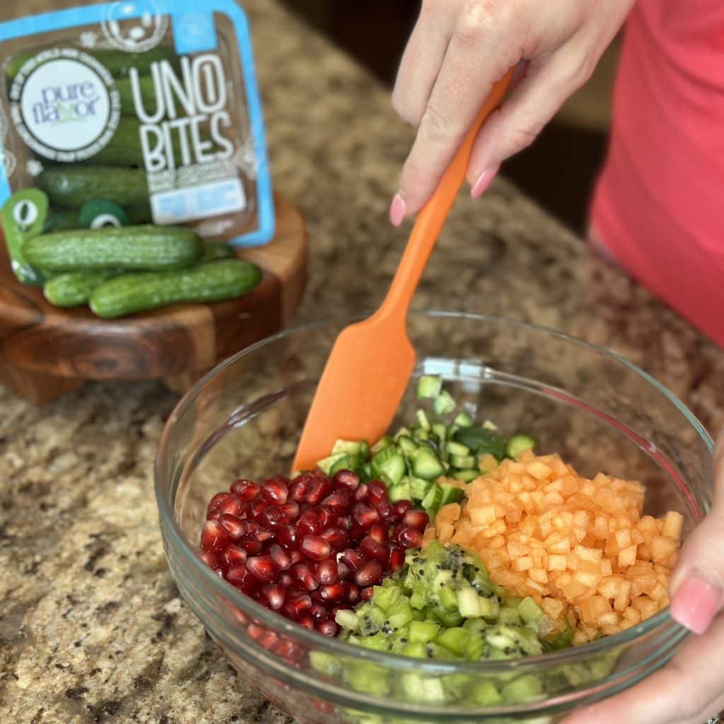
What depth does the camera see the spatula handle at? 62.7 cm
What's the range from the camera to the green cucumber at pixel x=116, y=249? 69.1 cm
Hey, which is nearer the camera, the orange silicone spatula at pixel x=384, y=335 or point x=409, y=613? point x=409, y=613
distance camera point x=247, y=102 72.5 cm
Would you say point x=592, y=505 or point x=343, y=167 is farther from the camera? point x=343, y=167
